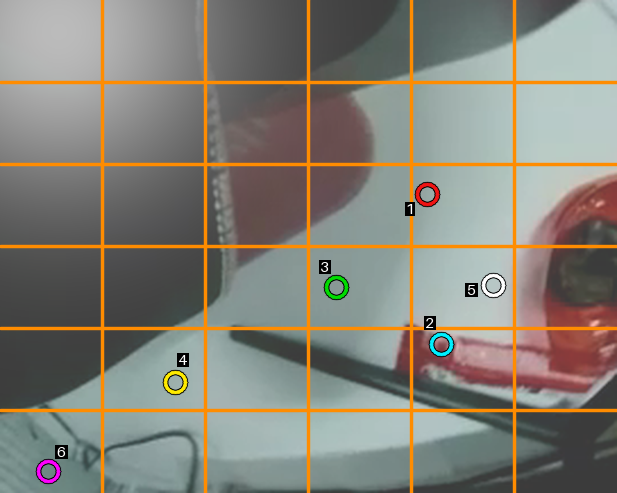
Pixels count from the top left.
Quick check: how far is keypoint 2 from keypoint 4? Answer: 8.2 inches
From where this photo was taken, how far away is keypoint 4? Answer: 10.2 inches
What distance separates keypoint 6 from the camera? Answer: 17.6 inches
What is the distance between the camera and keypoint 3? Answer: 7.1 inches
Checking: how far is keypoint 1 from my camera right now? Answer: 5.8 inches
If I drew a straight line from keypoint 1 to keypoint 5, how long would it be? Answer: 2.2 inches
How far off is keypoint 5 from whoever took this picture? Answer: 6.4 inches
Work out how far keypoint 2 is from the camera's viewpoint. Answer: 7.0 inches
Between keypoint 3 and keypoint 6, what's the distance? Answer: 27.8 inches
